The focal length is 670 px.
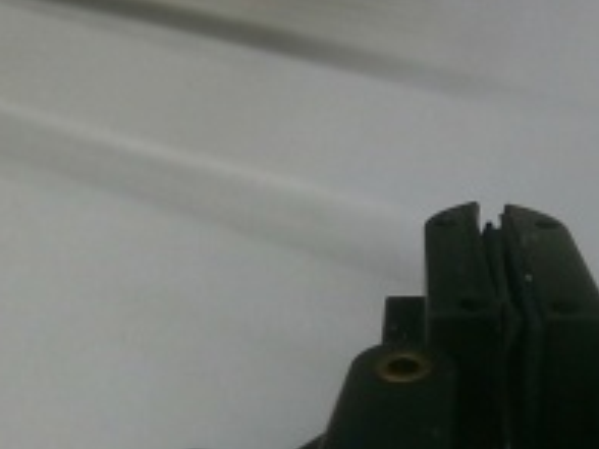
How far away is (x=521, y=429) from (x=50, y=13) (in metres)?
0.238

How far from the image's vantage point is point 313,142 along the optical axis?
0.205 m

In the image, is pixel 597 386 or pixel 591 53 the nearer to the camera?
pixel 597 386

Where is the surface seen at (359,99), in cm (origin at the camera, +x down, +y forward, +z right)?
(-4.0, 21.2, 1.9)

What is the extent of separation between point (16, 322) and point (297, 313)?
0.073m

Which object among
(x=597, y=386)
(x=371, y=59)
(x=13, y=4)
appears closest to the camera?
(x=597, y=386)

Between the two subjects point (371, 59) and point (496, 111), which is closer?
point (496, 111)

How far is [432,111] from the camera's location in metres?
0.204

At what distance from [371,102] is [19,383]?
0.124m

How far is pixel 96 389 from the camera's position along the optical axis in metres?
0.172

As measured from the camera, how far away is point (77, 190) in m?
0.210

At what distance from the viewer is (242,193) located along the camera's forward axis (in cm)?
19.8

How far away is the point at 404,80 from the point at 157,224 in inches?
3.47

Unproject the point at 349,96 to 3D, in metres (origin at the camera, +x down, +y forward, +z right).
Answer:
(-0.041, 0.213, 0.017)

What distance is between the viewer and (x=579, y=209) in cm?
17.5

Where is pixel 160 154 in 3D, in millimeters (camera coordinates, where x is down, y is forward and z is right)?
(-21, 212, -41)

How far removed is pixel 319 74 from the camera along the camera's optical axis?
0.221 m

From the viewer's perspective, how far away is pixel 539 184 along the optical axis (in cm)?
18.2

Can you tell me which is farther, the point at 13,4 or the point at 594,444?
the point at 13,4

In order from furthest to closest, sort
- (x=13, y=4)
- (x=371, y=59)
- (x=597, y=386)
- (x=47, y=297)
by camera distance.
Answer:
(x=13, y=4) → (x=371, y=59) → (x=47, y=297) → (x=597, y=386)

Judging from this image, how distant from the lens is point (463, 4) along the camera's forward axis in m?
0.229

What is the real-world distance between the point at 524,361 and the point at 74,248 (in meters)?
0.150

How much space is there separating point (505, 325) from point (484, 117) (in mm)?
132
